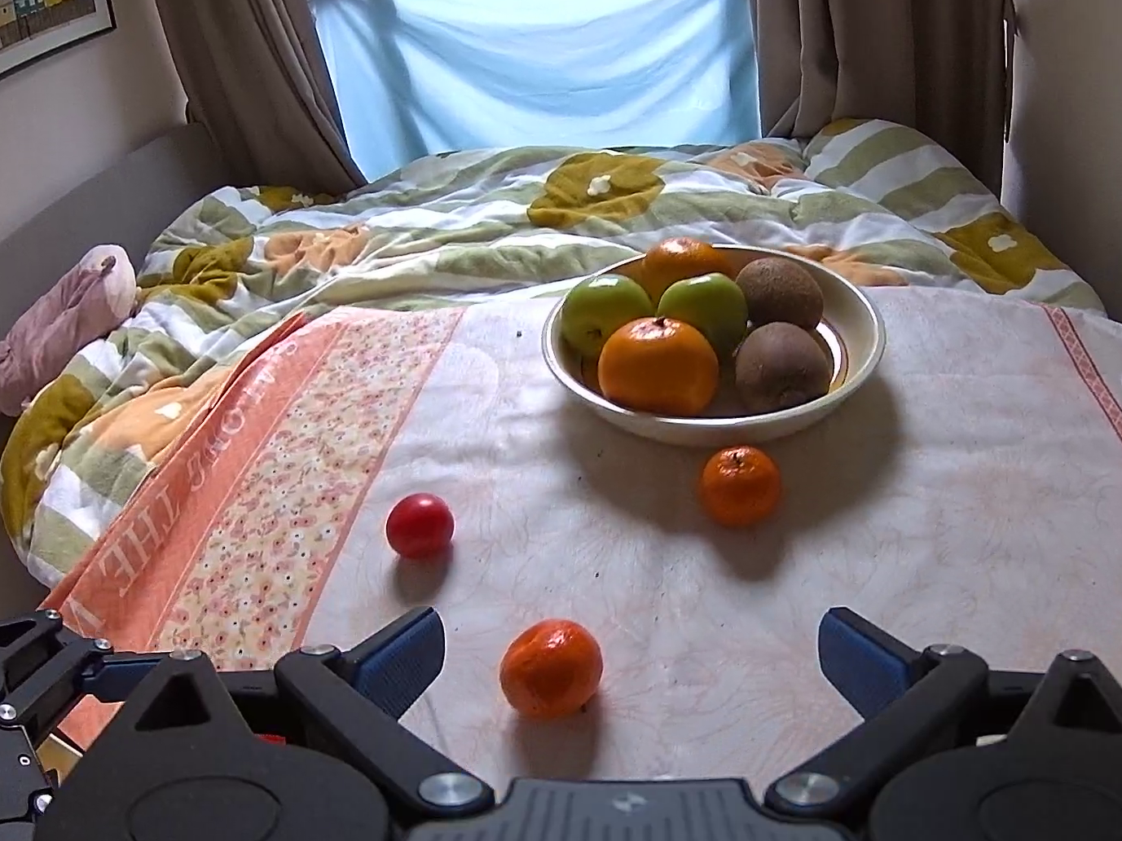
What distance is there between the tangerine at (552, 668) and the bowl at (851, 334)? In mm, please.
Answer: approximately 271 millimeters
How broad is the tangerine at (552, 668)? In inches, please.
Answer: approximately 1.5 inches
